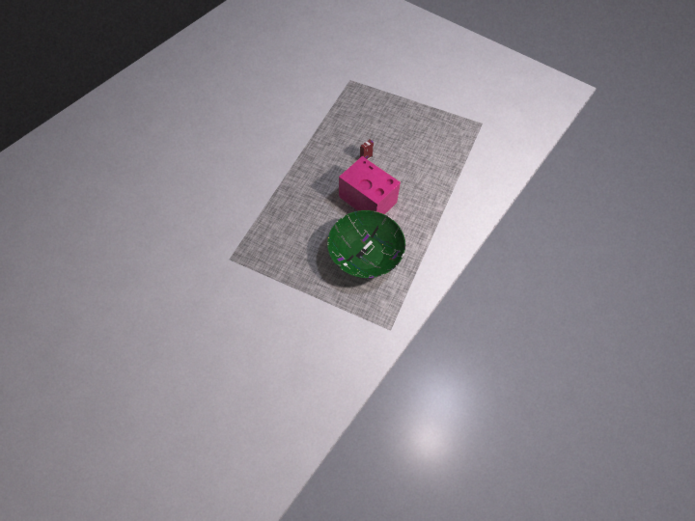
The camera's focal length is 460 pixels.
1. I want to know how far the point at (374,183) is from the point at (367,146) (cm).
13.0 cm
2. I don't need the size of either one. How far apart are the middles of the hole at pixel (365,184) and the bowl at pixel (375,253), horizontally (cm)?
13.0 cm
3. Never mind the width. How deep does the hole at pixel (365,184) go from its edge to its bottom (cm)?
0.6 cm
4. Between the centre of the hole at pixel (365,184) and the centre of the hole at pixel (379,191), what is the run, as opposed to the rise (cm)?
3.5 cm
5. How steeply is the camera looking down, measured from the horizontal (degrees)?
62 deg
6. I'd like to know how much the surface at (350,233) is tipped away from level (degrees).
42 deg
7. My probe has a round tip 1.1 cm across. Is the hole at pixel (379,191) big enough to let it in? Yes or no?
yes
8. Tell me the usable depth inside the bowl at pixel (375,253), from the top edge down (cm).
4.4 cm
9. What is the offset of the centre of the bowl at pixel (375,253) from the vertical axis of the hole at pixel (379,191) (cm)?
11.5 cm
